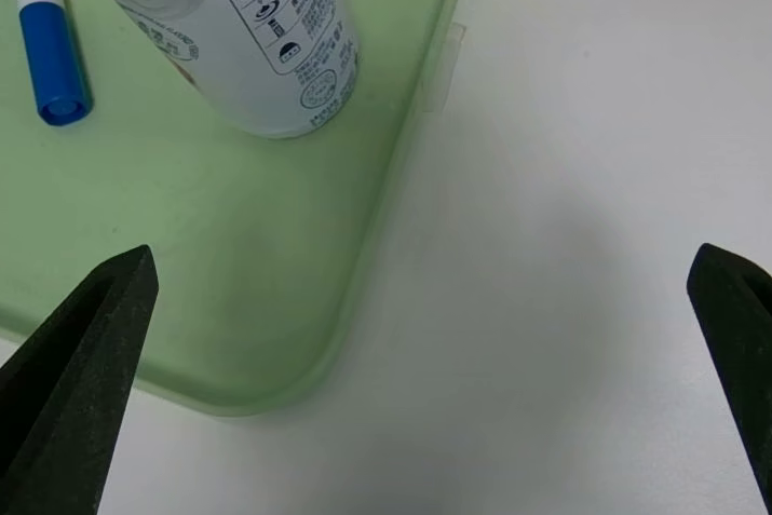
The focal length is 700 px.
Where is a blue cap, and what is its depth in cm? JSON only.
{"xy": [54, 65], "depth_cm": 22.8}
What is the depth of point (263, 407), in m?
0.209
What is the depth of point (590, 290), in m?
0.201
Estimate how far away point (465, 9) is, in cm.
22.2
